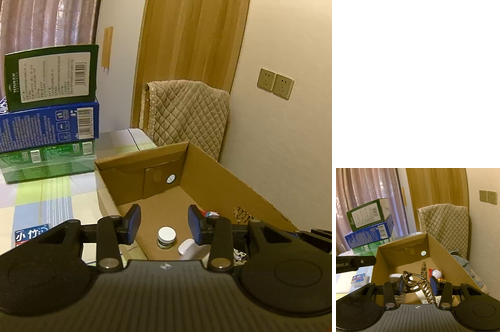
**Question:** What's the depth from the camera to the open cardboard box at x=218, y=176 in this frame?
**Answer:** About 14.3 inches from the camera.

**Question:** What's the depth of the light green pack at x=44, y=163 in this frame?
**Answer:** About 15.3 inches from the camera.

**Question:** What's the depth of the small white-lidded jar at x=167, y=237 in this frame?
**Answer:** About 12.5 inches from the camera.

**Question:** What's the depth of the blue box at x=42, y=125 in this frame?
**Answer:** About 13.4 inches from the camera.

